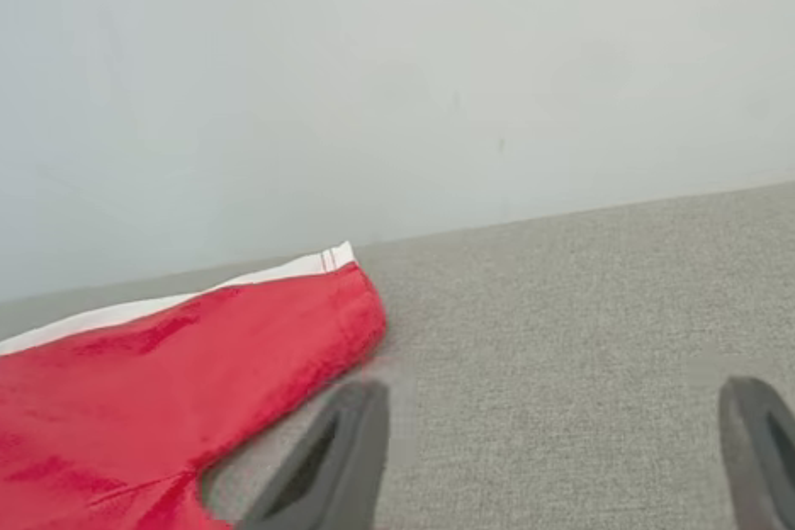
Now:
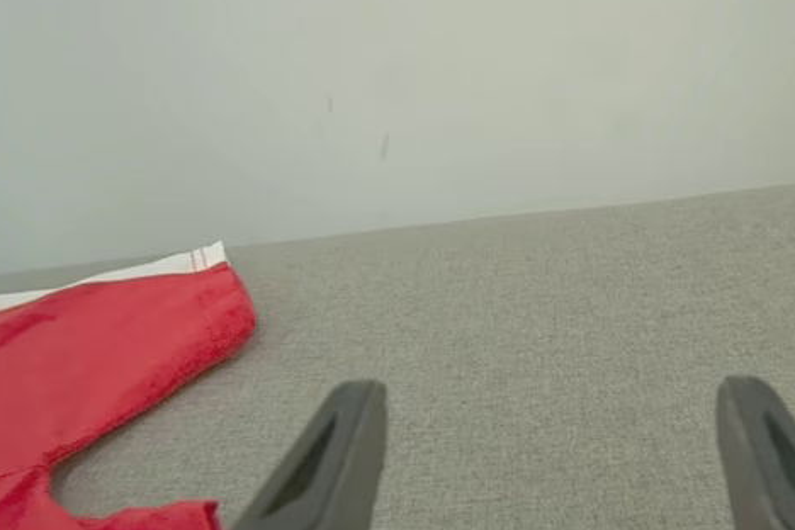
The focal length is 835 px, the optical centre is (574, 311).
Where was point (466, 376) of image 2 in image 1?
[600, 375]
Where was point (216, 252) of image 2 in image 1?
[345, 252]
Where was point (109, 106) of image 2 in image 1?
[238, 111]
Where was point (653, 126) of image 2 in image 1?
[778, 103]
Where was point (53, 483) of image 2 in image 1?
[201, 488]
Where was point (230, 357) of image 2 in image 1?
[364, 359]
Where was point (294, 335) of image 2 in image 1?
[424, 335]
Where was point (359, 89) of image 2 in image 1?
[476, 81]
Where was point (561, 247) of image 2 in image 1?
[690, 236]
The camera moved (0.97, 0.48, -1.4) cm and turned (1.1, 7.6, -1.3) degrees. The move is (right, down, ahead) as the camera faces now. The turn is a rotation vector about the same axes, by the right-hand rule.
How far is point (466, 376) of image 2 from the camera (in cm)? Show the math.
Same point in image 1: (600, 375)
Lens distortion: small
Without the rotation = (600, 375) rotated by (-1.1, -7.6, 1.3) degrees = (487, 391)
Shift in x = 487 - 466 = 21 px
Pixels from centre = 487 - 574 = -87 px
Depth = (focal length * move right - pixels from centre * move ahead) / shift = (835 * 0.97 - (-87) * (-1.4)) / 21 = (809.95 - 121.8) / 21 = 688.15 / 21 = 32.8 cm
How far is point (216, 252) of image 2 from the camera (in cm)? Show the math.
Same point in image 1: (345, 252)
Lens distortion: small
Without the rotation = (345, 252) rotated by (-1.1, -7.6, 1.3) degrees = (222, 259)
Shift in y = 259 - 252 = 7 px, too small to triangulate
Depth by eye: about 43.6 cm
